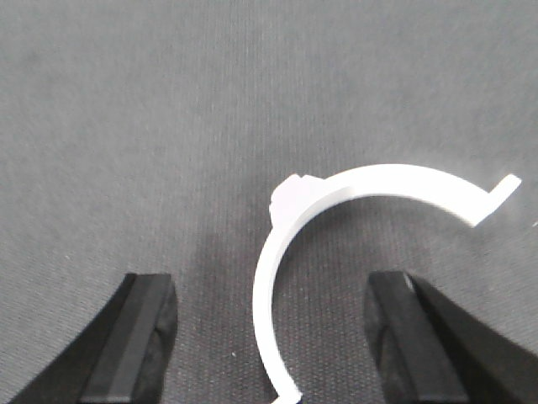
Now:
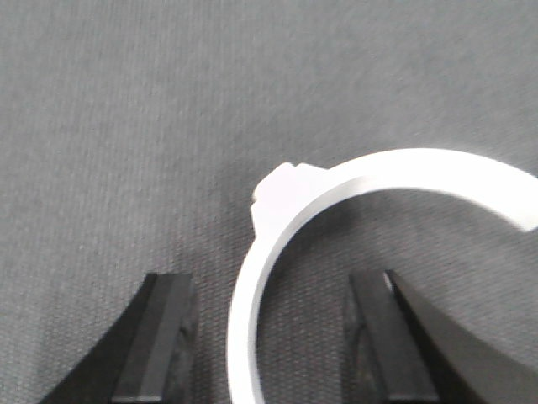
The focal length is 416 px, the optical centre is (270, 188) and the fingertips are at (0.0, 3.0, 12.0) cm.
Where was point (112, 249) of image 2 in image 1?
[165, 238]
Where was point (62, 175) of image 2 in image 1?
[127, 184]
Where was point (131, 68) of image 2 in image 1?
[178, 104]
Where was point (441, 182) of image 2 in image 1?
[410, 190]
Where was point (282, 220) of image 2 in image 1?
[291, 218]
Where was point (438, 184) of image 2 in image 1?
[408, 192]
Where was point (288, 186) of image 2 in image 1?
[296, 192]
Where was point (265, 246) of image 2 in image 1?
[277, 238]
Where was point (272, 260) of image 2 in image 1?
[283, 248]
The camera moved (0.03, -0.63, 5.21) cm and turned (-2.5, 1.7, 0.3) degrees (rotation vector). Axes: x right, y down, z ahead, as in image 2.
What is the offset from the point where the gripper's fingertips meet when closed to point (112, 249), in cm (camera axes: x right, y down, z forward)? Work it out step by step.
Same point in image 1: (165, 238)
Lens distortion: small
Corrected for the turn = (165, 238) rotated by (2.5, -1.7, -0.3) degrees = (152, 221)
Disparity in x = 152 - 112 = 40 px
Pixels from centre = 152 - 270 = -118 px
Depth = (focal length × move right - pixels from centre × move ahead) / disparity = (416 × 0.03 - (-118) × 5.21) / 40 = (12.48 - (-614.78)) / 40 = 627.26 / 40 = 15.7 cm
Right of the camera = (x - centre x) × depth / focal length = (112 - 270) × 15.7 / 416 = -6.0 cm
Down from the camera = (y - centre y) × depth / focal length = (249 - 188) × 15.7 / 416 = 2.3 cm
Offset = (right, down, depth) - fingertips = (-6.0, 2.3, 15.7) - (0.0, 3.0, 12.0) = (-6.0, -0.7, 3.7) cm
Between the fingers? no
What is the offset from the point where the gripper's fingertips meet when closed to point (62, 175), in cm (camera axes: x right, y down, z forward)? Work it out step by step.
Same point in image 1: (127, 184)
Lens distortion: small
Corrected for the turn = (127, 184) rotated by (2.5, -1.7, -0.3) degrees = (113, 166)
Disparity in x = 113 - 62 = 51 px
Pixels from centre = 113 - 270 = -157 px
Depth = (focal length × move right - pixels from centre × move ahead) / disparity = (416 × 0.03 - (-157) × 5.21) / 51 = (12.48 - (-817.97)) / 51 = 830.45 / 51 = 16.3 cm
Right of the camera = (x - centre x) × depth / focal length = (62 - 270) × 16.3 / 416 = -8.2 cm
Down from the camera = (y - centre y) × depth / focal length = (175 - 188) × 16.3 / 416 = -0.5 cm
Offset = (right, down, depth) - fingertips = (-8.2, -0.5, 16.3) - (0.0, 3.0, 12.0) = (-8.2, -3.5, 4.3) cm
Between the fingers? no
